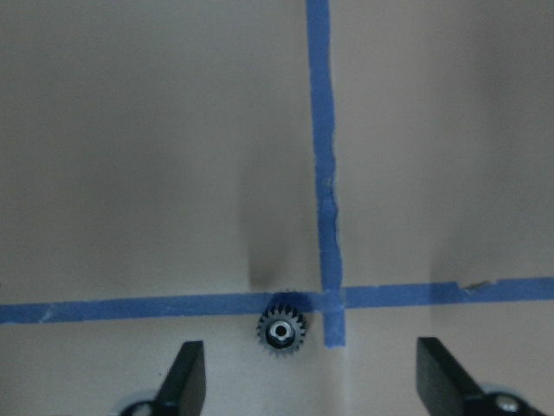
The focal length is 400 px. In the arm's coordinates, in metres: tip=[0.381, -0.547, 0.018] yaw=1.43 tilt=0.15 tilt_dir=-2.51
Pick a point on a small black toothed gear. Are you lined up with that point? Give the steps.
Small black toothed gear: pixel (282, 329)
Going straight down, the gripper lands at: (310, 333)
Gap right in the picture ~ -0.012 m
Gap up in the picture ~ 0.002 m
Picture right, in the arm's axes = (cos(yaw), sin(yaw)) = (cos(1.43), sin(1.43)) = (0.140, 0.990)
Picture up, in the arm's axes = (-sin(yaw), cos(yaw)) = (-0.990, 0.140)
Move = gap right * picture right + gap up * picture up = -0.012 * (0.140, 0.990) + 0.002 * (-0.990, 0.140) = (-0.004, -0.012) m
Goal = tip + move = (0.381, -0.547) + (-0.004, -0.012) = (0.377, -0.559) m
Length of the move = sqrt((-0.004)**2 + (-0.012)**2) = 0.013 m
Lined up (within 0.02 m)? 0.013 < 0.02, so yes
